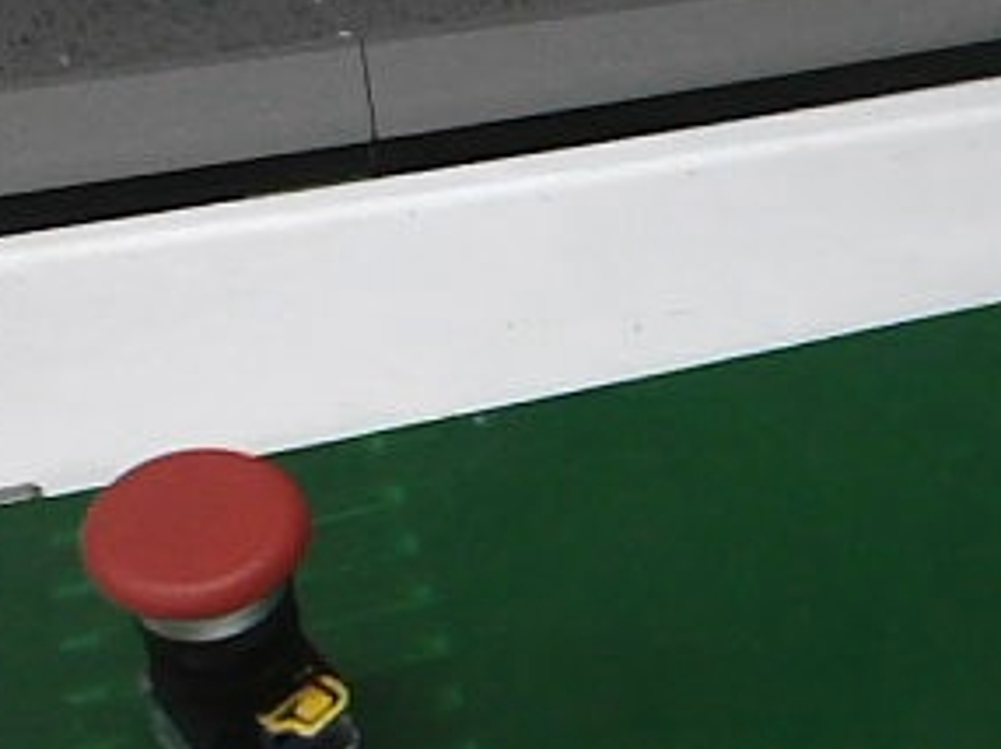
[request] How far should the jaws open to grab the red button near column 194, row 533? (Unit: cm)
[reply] 3.9 cm
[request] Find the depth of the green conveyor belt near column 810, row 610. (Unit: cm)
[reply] 37.6 cm
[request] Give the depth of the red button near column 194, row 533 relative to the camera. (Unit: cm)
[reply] 29.5 cm
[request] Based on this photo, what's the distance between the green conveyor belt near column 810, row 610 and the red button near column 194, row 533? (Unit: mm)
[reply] 141 mm
